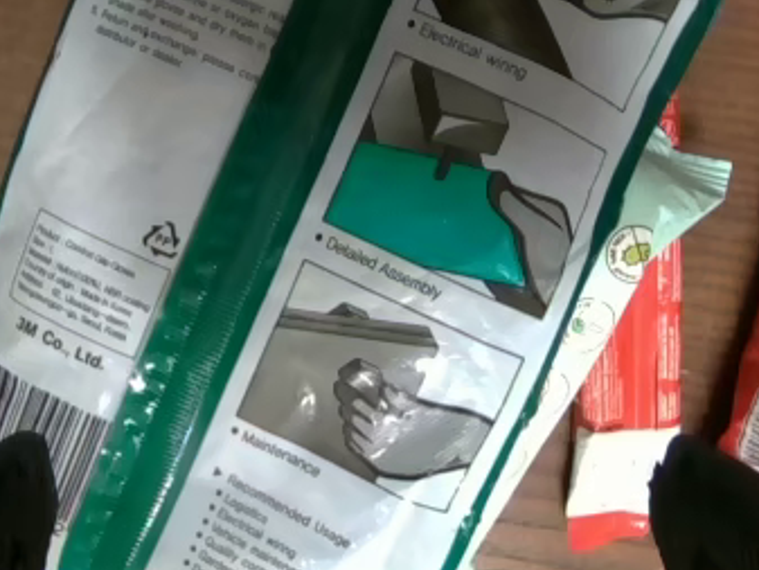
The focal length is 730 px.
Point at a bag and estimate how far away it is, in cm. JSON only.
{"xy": [275, 275], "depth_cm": 15.1}
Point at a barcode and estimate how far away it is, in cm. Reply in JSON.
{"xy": [10, 406], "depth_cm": 16.3}
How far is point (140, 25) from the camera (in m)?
0.16
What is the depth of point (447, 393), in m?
0.15
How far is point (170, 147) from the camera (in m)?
0.15
